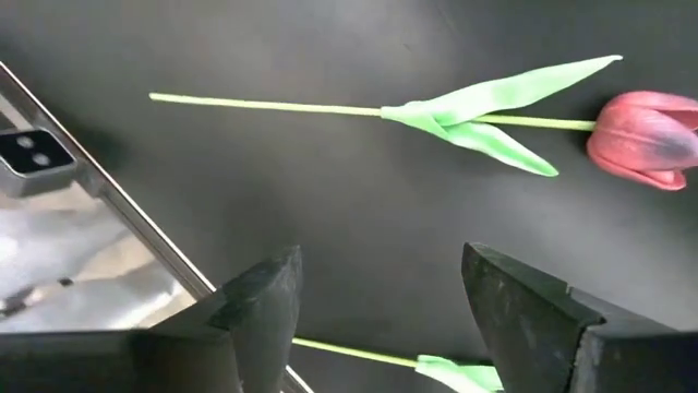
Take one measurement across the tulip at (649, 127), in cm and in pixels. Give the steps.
True size ≈ 4.3 cm
Endpoints: (633, 179), (661, 93)
Size in the image = √((661 − 633)² + (179 − 93)²) = 90 px
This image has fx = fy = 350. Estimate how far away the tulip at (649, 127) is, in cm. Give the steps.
Depth = focal length × true size / size in the image = 350 × 4.3 / 90 = 16.7 cm
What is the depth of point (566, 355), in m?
0.063
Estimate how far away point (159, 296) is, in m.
0.314
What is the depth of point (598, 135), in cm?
18.4
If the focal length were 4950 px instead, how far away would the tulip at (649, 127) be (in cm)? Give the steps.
Depth = focal length × true size / size in the image = 4950 × 4.3 / 90 = 236.5 cm
